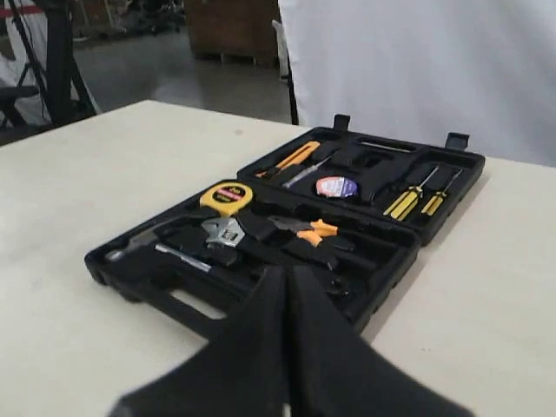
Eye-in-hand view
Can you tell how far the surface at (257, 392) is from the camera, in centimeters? 5.8
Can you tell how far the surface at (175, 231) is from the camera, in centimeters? 47.0
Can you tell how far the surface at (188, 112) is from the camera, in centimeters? 94.5
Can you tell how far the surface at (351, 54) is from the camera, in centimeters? 118.5
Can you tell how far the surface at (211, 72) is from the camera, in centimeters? 448.0
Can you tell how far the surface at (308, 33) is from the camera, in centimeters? 124.0
